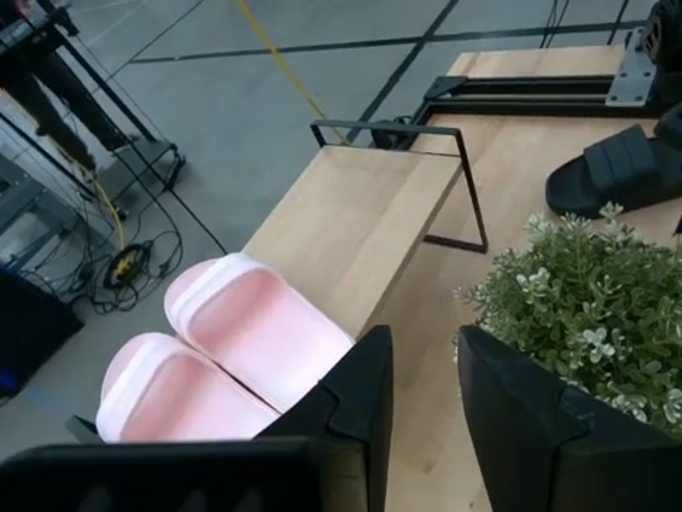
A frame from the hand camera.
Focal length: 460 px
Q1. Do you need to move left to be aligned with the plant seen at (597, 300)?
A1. Nope.

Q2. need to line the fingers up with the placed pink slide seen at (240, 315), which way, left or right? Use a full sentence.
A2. To center on the placed pink slide seen at (240, 315), the arm must translate left.

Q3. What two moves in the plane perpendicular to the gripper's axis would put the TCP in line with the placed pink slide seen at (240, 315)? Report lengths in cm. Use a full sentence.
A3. In the gripper frame, pointing the fingers straight at the placed pink slide seen at (240, 315) calls for a shift of 13.4 centimeters left and 12.6 centimeters down.

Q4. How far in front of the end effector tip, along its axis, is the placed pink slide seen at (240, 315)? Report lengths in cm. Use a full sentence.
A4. To be level with the placed pink slide seen at (240, 315), the gripper must still advance 26.3 centimeters.

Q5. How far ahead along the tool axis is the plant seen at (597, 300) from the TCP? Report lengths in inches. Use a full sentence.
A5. Moving straight along its axis, the tool tip reaches the level of the plant seen at (597, 300) after 6.3 inches.

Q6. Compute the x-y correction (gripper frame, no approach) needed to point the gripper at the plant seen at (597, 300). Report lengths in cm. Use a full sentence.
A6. To line the gripper up with the plant seen at (597, 300) in its own frame, it should move 12.2 centimeters right and 6.4 centimeters down.

